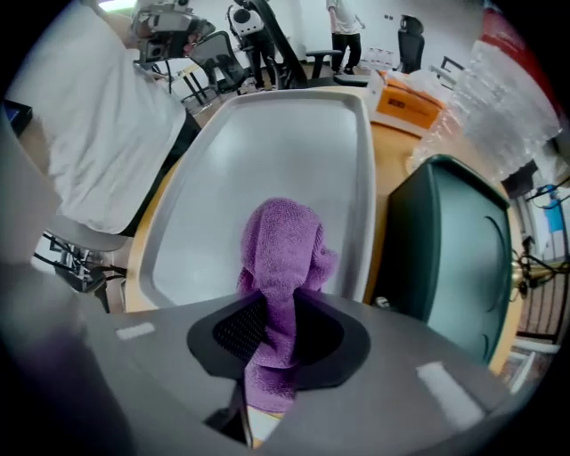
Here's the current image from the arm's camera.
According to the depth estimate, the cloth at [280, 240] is 10 cm from the camera.
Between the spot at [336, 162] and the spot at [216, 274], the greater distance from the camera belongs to the spot at [336, 162].
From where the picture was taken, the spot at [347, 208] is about 15 cm away.
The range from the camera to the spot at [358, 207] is 14 cm.
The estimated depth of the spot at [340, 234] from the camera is 14 cm.
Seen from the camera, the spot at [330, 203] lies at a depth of 15 cm.
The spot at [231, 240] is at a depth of 16 cm.
